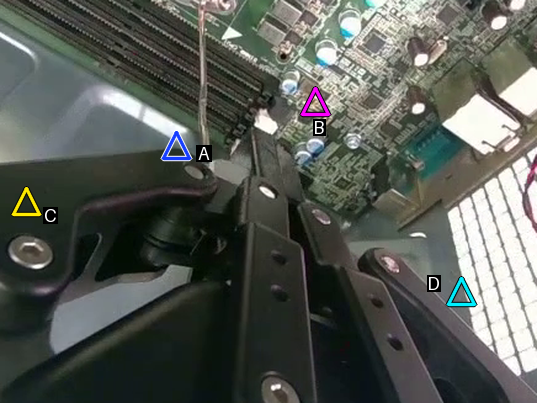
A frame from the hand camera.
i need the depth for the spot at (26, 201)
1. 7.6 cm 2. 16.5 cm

1.

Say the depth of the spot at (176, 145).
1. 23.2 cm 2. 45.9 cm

1.

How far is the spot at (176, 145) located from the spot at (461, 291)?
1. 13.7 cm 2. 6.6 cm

1.

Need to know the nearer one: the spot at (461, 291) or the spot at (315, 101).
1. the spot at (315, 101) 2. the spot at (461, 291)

2.

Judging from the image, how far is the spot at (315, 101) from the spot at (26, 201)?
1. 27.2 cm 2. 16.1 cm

2.

